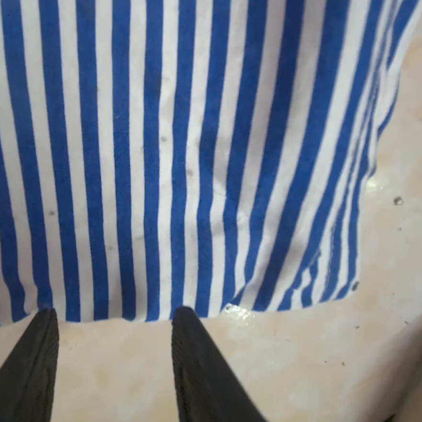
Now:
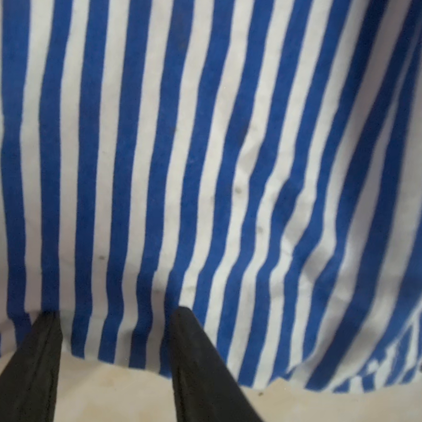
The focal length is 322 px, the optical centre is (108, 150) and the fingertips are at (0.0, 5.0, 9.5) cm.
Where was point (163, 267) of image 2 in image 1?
[108, 217]
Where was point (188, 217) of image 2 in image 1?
[122, 168]
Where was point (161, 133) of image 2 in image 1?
[85, 93]
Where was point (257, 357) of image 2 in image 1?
[208, 291]
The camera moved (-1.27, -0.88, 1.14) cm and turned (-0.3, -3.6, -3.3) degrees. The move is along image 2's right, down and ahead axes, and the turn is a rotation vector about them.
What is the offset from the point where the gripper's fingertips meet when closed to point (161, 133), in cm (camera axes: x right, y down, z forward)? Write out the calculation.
In image 1: (85, 93)
Lens distortion: small
Without the rotation = (85, 93) rotated by (0.3, 3.6, 3.3) degrees = (109, 91)
Shift in x = 109 - 161 = -52 px
Pixels from centre = 109 - 108 = 1 px
Depth = (focal length * move right - pixels from centre * move ahead) / shift = (322 * (-1.27) - 1 * 1.14) / (-52) = (-408.94 - 1.14) / (-52) = -410.08 / (-52) = 7.9 cm
Right of the camera = (x - centre x) * depth / focal length = (161 - 108) * 7.9 / 322 = 1.3 cm
Down from the camera = (y - centre y) * depth / focal length = (133 - 150) * 7.9 / 322 = -0.4 cm
Offset = (right, down, depth) - fingertips = (1.3, -0.4, 7.9) - (0.0, 5.0, 9.5) = (1.3, -5.4, -1.6) cm
Is that point where the fingertips would close? no
